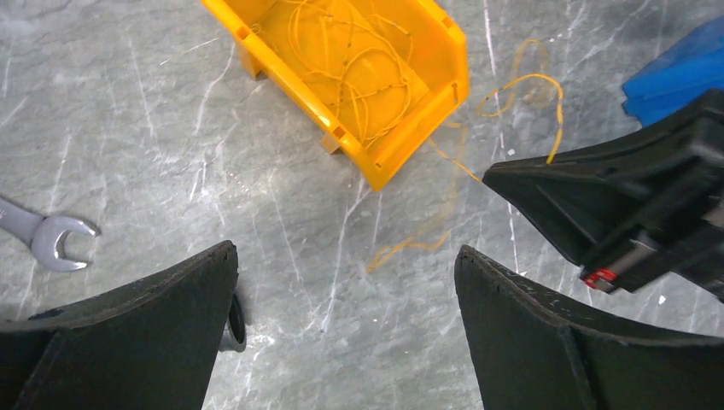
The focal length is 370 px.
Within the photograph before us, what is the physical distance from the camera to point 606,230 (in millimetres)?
203

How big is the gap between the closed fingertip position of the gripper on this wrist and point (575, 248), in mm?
152

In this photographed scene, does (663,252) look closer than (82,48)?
Yes

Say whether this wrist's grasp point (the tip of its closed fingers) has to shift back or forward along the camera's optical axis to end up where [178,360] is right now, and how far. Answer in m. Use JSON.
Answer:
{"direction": "back", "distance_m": 0.048}

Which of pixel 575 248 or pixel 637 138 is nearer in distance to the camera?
pixel 637 138

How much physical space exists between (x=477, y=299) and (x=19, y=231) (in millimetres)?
338

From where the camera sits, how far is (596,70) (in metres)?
0.38

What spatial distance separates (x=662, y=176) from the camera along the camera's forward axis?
0.16 m

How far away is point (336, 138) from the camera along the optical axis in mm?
251

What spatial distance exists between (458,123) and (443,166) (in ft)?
0.14

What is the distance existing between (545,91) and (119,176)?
0.40 m

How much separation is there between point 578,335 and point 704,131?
14.1cm

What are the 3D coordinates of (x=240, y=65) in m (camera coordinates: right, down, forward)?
(-0.102, -0.120, 0.310)

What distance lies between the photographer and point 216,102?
12.12 inches

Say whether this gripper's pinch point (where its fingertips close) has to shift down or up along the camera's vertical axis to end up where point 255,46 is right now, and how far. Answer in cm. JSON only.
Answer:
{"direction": "up", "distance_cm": 12.2}

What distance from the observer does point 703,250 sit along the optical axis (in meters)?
0.15

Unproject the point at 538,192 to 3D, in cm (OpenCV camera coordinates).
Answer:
(10.8, -0.9, 22.4)

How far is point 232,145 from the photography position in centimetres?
31.1

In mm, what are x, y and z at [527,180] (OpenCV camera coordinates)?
(101, -16, 224)

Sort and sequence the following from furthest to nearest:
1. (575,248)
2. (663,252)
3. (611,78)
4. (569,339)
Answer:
(611,78)
(575,248)
(663,252)
(569,339)

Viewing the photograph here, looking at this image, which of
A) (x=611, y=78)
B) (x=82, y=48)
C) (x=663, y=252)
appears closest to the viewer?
(x=663, y=252)

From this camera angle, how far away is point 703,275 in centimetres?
17.0

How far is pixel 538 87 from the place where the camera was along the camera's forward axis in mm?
366

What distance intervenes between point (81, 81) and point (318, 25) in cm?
19.6

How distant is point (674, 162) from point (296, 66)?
269 millimetres

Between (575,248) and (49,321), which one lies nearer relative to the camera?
(49,321)

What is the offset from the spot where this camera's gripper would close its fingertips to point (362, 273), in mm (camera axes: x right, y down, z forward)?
(7, 43, 187)
